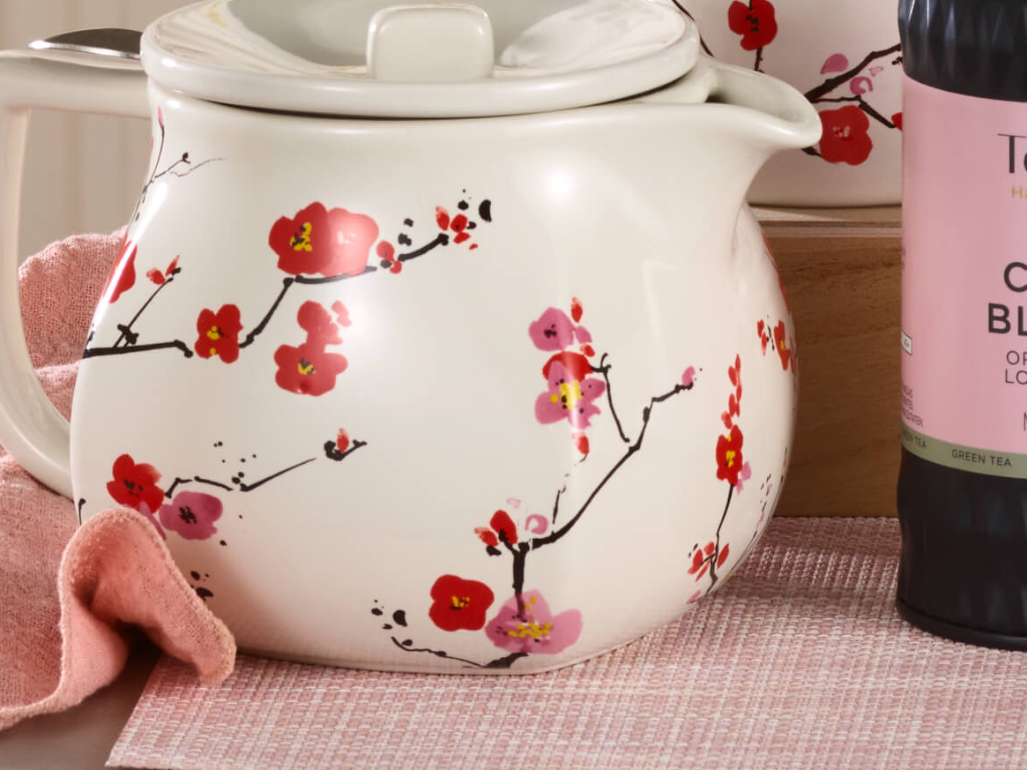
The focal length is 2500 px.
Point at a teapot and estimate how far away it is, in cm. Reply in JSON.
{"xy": [410, 313], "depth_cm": 46.8}
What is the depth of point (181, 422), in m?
0.479
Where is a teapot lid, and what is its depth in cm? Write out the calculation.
Pixel: (419, 48)
Endpoints: (142, 48), (695, 44)
Apparent span = √((695 − 142)² + (48 − 44)²) = 553 px
Physical span ≈ 11.0 cm
Distance = focal length × physical span ÷ apparent span = 2500 × 11.0 ÷ 553 = 49.7 cm
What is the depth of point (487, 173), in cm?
47.3
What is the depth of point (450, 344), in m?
0.467
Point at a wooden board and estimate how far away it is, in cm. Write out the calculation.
Pixel: (844, 356)
Endpoints: (838, 211), (848, 514)
Apparent span = √((848 − 838)² + (514 − 211)²) = 303 px
Physical span ≈ 7.0 cm
Distance = focal length × physical span ÷ apparent span = 2500 × 7.0 ÷ 303 = 57.8 cm
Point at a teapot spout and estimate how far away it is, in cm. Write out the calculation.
Pixel: (755, 98)
Endpoints: (643, 95), (822, 132)
Apparent span = √((822 − 643)² + (132 − 95)²) = 183 px
Physical span ≈ 3.7 cm
Distance = focal length × physical span ÷ apparent span = 2500 × 3.7 ÷ 183 = 50.5 cm
